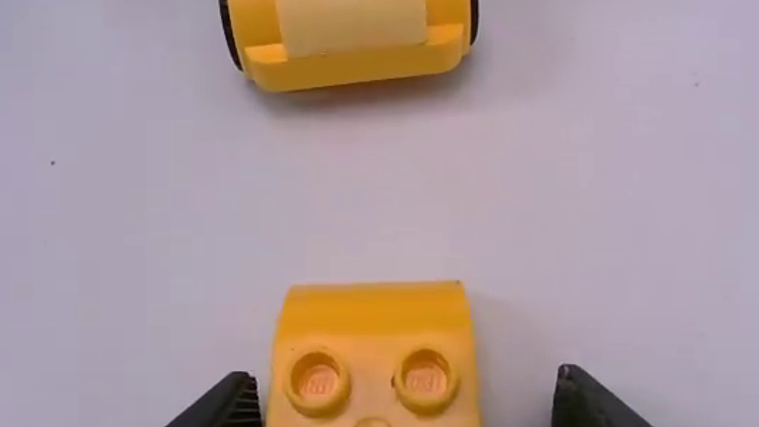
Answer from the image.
How far is the curved-front block at [371, 419] laterally from where the fingertips are, in inches? Answer: 0.2 in to the left
